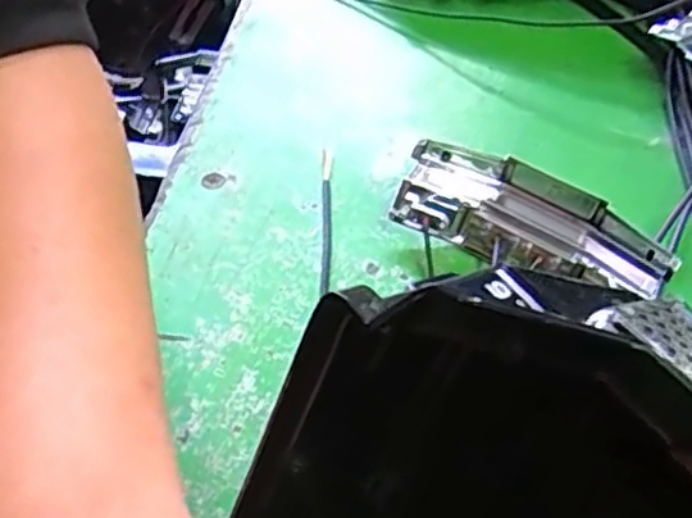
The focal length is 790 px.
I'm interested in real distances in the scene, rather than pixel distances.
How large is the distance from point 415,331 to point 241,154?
0.717 ft

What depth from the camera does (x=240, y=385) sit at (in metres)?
0.260

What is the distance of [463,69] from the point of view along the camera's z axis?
375mm

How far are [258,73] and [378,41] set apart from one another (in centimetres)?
6.5

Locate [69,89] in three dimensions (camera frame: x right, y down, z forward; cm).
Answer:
(-8.4, -5.2, 24.3)

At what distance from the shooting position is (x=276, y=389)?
261 mm

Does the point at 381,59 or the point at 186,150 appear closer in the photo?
the point at 186,150

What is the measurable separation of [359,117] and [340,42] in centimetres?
6.3

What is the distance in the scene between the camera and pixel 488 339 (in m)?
0.130

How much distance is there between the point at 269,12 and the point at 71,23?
17.4cm

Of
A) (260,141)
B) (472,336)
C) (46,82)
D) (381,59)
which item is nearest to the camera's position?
(472,336)

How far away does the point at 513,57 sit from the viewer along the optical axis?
37.3cm

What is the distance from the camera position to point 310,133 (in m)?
0.344

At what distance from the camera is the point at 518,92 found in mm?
364

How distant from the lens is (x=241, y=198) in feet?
1.043

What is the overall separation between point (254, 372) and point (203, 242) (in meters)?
0.063

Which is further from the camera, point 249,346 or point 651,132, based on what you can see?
point 651,132

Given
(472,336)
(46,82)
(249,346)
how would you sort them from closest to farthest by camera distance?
1. (472,336)
2. (46,82)
3. (249,346)

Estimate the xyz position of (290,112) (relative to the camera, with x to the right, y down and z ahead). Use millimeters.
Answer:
(-25, -65, 356)

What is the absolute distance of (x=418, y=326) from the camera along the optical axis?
0.130 metres

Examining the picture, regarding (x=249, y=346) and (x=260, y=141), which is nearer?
(x=249, y=346)

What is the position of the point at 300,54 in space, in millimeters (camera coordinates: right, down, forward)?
(-22, -99, 388)

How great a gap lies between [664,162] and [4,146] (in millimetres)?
258
